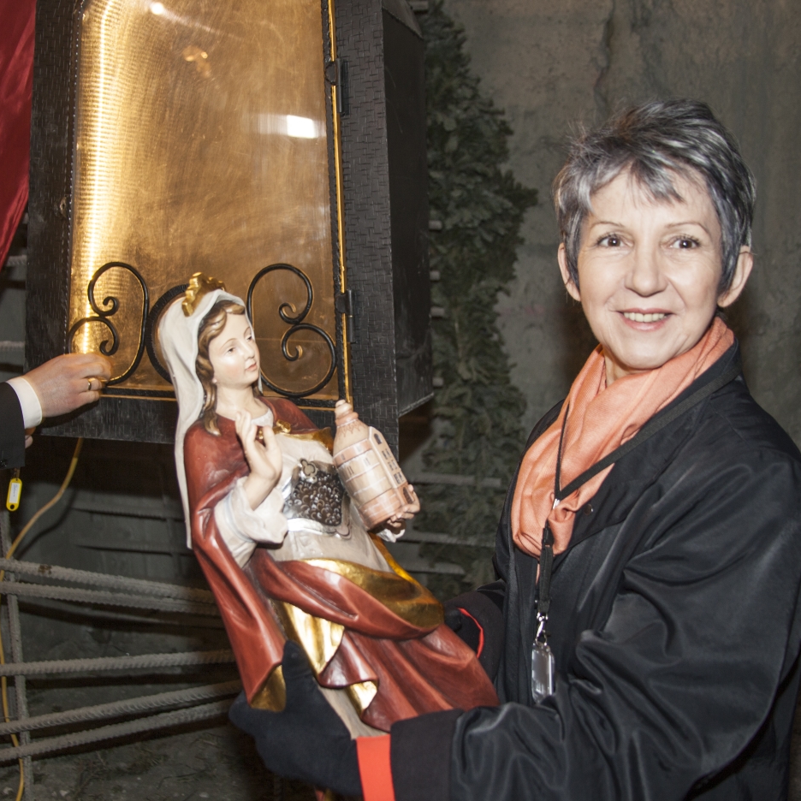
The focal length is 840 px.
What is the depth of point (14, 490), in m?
2.297
